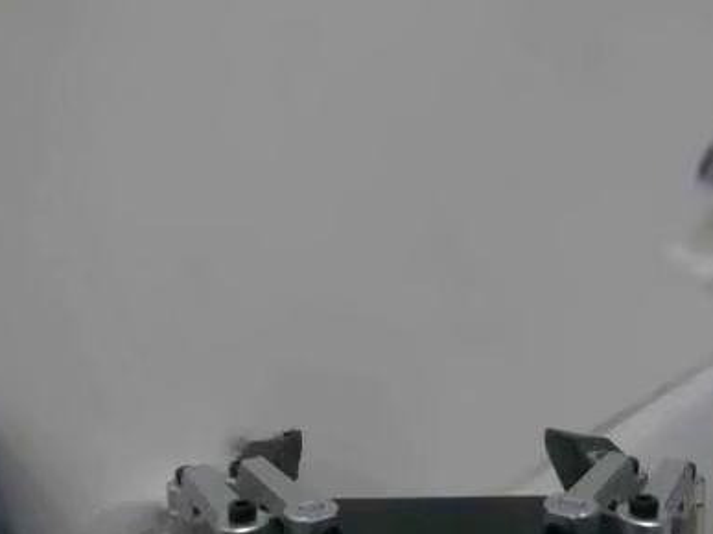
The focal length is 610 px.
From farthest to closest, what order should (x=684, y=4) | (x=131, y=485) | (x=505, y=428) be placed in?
(x=131, y=485) > (x=505, y=428) > (x=684, y=4)

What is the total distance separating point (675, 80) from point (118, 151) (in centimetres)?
59.2

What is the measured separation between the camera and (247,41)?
658 mm

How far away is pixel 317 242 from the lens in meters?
0.666

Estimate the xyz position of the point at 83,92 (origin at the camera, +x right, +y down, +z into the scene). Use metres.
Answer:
(-0.304, -0.194, 0.705)

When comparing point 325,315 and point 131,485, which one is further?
point 131,485

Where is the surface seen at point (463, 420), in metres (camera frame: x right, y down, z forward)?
(0.119, 0.170, 0.655)

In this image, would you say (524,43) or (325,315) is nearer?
(524,43)

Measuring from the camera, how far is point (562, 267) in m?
0.615

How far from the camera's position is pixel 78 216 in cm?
72.5

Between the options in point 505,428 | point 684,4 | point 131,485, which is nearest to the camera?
point 684,4

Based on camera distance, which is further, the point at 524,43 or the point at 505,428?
the point at 505,428

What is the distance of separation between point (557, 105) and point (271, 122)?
29.7 centimetres

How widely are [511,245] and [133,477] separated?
0.534 metres

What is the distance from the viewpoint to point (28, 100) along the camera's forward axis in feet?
2.365

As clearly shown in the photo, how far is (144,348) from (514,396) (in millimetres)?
432

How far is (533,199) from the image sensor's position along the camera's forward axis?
613mm

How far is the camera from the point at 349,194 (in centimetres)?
65.3

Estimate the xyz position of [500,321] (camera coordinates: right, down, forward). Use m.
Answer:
(0.153, 0.058, 0.635)

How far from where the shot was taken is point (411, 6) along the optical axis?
2.029 ft

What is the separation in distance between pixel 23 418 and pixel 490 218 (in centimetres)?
62.7

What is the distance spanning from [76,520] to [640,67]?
839mm

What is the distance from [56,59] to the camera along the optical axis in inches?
27.86
